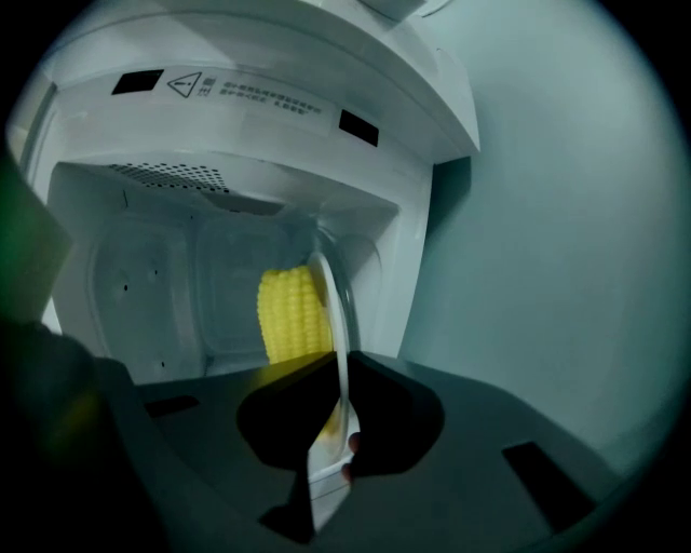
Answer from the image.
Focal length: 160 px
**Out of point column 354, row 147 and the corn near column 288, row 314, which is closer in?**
Point column 354, row 147.

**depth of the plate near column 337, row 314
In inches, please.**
Estimated at 3.8 in.

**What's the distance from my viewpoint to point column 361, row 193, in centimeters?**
That's 7.8 cm.

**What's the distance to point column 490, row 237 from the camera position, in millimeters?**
It's 79 mm away.

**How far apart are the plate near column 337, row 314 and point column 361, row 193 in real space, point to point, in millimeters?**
About 70 mm, straight-line.

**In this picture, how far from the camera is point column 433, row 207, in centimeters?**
Approximately 11.1 cm.

